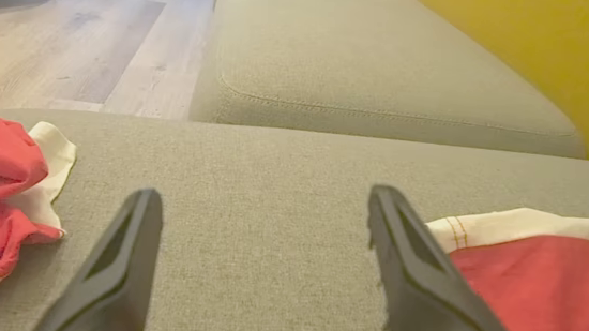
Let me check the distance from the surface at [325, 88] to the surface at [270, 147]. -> 276 millimetres
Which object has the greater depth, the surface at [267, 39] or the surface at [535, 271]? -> the surface at [267, 39]
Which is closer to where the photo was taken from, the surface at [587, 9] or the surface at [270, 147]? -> the surface at [270, 147]
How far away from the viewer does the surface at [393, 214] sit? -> 97 millimetres
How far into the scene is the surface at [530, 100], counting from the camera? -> 827 millimetres
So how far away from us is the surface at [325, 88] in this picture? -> 722 millimetres
